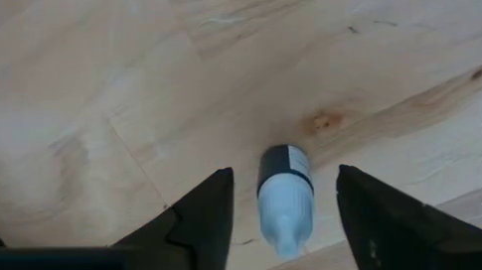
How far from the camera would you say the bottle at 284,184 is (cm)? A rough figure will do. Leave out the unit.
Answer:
10
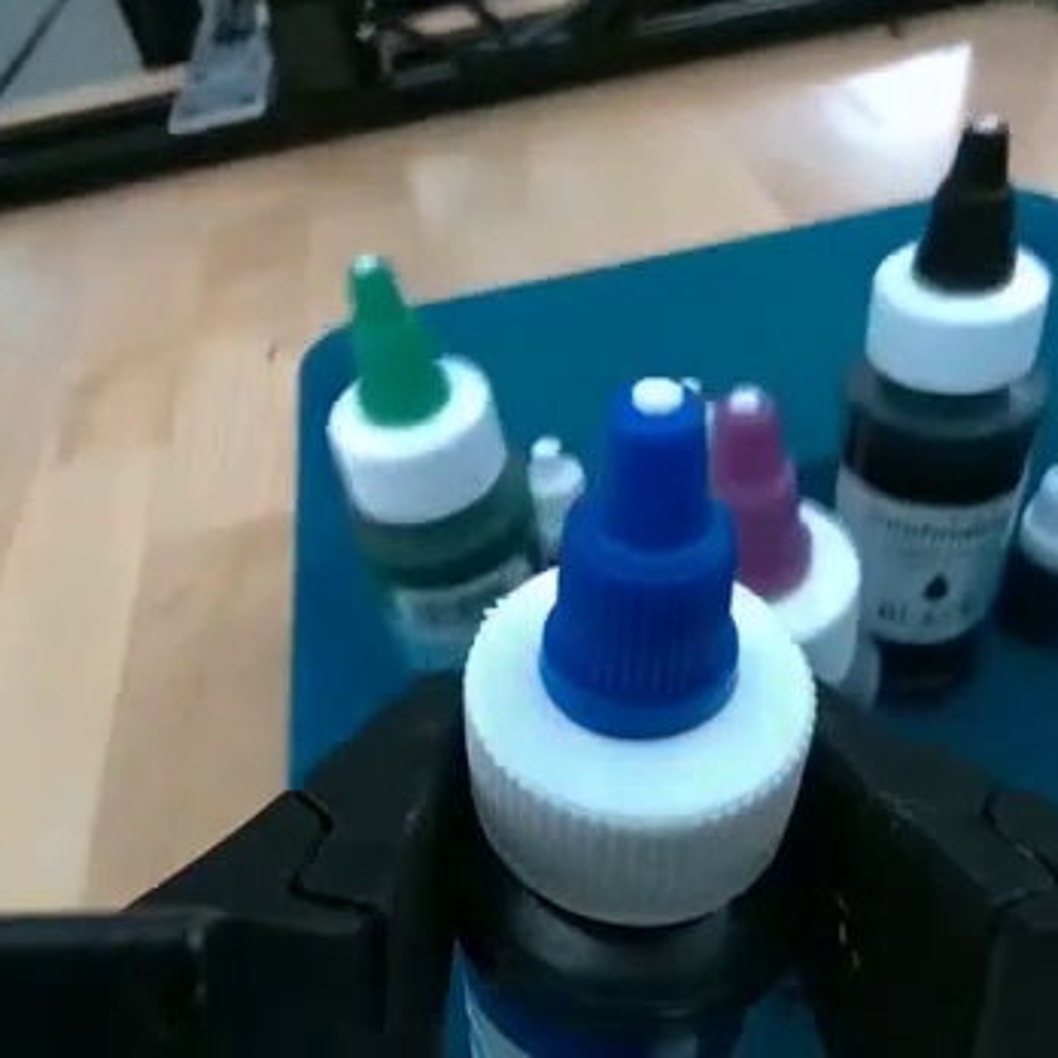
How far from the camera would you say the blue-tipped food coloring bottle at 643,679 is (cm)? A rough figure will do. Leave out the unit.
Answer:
8
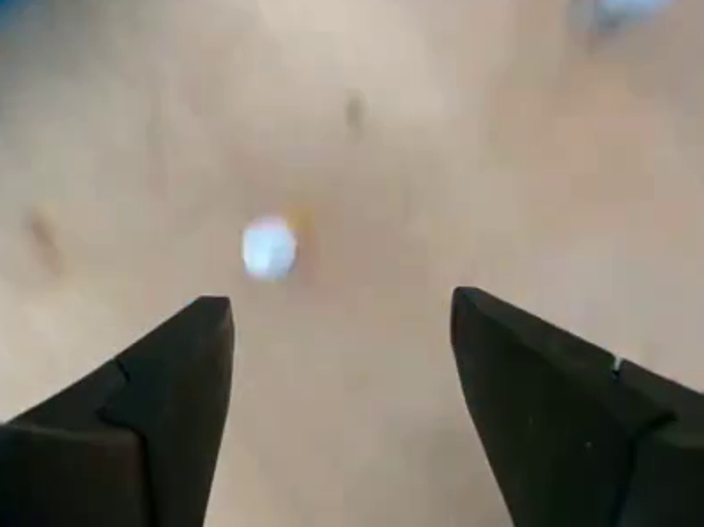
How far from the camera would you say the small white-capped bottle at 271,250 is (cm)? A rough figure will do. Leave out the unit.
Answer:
21
